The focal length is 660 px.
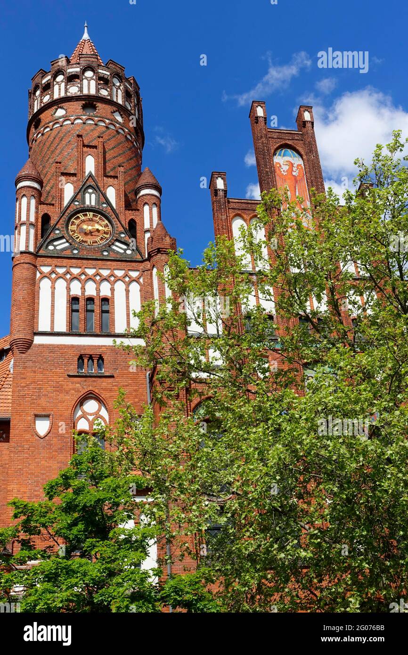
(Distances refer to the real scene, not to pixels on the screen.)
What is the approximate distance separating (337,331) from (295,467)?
4689 mm

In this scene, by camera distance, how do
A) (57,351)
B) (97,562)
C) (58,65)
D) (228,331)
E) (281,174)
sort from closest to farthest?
(97,562) → (228,331) → (57,351) → (281,174) → (58,65)

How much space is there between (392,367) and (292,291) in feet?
11.8

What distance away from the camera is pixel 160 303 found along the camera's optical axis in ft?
62.5

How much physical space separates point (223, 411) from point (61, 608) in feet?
18.5

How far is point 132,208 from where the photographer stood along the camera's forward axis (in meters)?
25.7

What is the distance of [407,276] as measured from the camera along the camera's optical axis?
16562mm

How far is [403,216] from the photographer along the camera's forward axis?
51.4 feet

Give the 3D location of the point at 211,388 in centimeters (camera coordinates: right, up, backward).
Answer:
(19, -156, -1681)

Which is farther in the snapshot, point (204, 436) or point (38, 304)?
point (38, 304)

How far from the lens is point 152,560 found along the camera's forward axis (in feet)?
59.4

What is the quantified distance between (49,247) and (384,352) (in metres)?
14.0

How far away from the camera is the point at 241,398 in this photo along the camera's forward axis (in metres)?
14.9

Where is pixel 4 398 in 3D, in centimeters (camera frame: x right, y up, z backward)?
(-632, -224, -2083)

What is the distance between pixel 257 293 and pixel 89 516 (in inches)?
426

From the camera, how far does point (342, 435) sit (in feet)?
39.4

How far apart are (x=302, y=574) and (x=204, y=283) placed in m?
7.28

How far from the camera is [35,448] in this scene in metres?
19.6

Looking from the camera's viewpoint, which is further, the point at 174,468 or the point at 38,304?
the point at 38,304

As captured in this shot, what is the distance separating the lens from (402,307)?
15359 millimetres

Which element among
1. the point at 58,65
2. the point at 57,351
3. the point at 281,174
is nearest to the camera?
the point at 57,351

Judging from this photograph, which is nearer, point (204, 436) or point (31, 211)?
point (204, 436)

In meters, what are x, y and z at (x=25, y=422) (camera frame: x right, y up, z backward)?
(-5.38, -2.87, -19.91)
